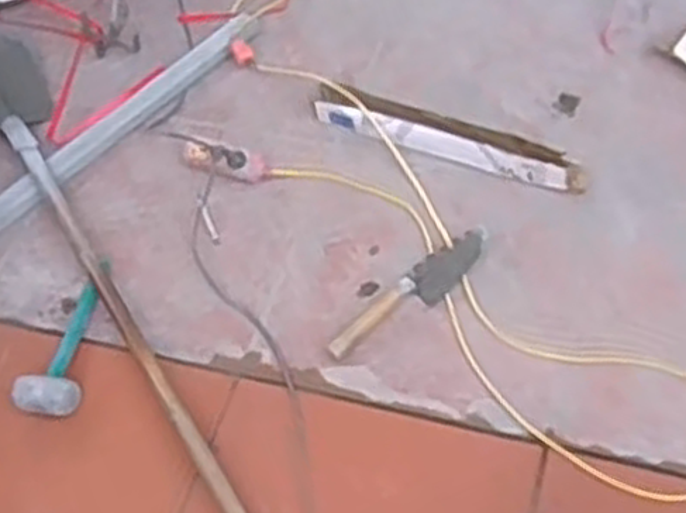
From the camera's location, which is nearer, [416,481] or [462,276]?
[416,481]

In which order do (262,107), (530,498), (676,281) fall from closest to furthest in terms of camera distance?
(530,498) → (676,281) → (262,107)

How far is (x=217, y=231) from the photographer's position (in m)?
1.881

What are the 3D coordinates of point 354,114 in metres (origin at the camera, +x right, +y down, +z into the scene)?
(0.022, -0.274, 1.977)

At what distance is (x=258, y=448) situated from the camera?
1576mm

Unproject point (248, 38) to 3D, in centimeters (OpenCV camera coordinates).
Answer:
(-19.9, -46.0, 217.0)

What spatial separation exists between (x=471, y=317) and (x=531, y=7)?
2.711ft

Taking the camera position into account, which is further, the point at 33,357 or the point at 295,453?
the point at 33,357

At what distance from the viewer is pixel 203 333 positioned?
69.39 inches

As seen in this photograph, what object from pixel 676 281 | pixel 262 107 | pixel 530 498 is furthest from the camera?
pixel 262 107

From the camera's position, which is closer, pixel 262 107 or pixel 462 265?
pixel 462 265

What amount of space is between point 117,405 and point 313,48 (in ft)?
3.153

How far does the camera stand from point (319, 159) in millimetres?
1942

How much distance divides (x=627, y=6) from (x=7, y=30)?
134.4 cm

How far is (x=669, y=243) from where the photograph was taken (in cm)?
174.0

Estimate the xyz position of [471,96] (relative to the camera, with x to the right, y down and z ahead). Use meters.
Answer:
(0.261, -0.325, 2.065)

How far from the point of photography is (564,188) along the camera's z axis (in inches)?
70.77

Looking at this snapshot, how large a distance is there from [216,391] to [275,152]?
526 mm

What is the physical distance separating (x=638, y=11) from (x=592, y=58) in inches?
6.84

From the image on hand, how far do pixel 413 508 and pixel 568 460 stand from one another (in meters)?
0.249

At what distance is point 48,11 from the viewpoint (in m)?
2.286

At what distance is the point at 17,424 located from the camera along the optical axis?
166.5cm

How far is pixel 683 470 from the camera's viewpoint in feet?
4.966
